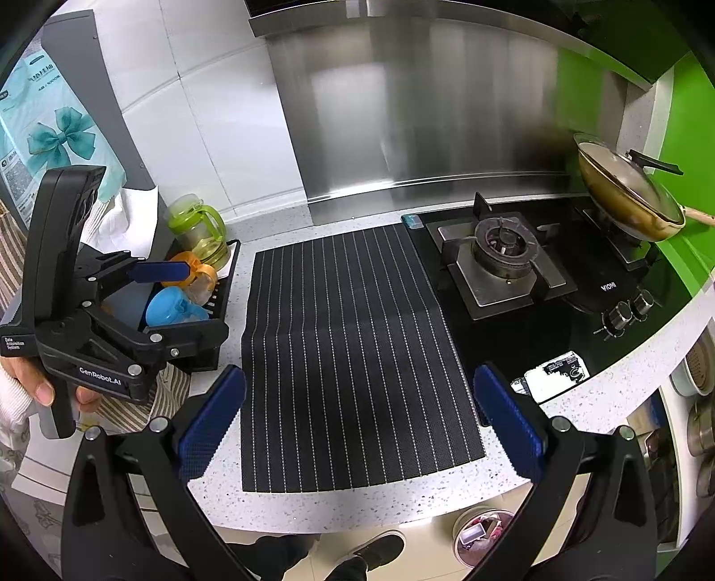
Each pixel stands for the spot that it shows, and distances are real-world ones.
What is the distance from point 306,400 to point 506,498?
0.988 feet

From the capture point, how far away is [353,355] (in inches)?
14.56

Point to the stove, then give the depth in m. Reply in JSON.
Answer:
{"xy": [505, 264], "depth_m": 0.383}

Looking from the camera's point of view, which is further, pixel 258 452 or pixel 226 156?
pixel 226 156

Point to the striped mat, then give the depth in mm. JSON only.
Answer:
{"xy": [353, 353], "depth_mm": 372}

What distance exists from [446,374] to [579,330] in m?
0.238

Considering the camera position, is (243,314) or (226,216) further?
(226,216)

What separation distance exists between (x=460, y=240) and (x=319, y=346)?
26.4 cm

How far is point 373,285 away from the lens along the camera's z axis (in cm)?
44.4

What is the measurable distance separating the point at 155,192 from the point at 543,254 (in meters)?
0.638

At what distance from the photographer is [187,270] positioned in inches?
8.47

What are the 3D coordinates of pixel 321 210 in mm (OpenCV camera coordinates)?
(-75, -161, 542)

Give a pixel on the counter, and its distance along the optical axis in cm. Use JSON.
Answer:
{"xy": [402, 505], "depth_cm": 23.7}

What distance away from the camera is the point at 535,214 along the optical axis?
0.511 metres

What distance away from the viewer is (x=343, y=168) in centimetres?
49.1

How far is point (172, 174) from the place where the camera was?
1.376 ft

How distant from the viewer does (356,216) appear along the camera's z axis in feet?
1.849

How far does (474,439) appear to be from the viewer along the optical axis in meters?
0.274

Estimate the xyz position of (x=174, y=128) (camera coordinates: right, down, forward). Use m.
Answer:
(-0.334, -0.293, 0.351)

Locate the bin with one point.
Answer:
(481, 534)

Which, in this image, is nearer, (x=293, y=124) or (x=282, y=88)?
(x=282, y=88)
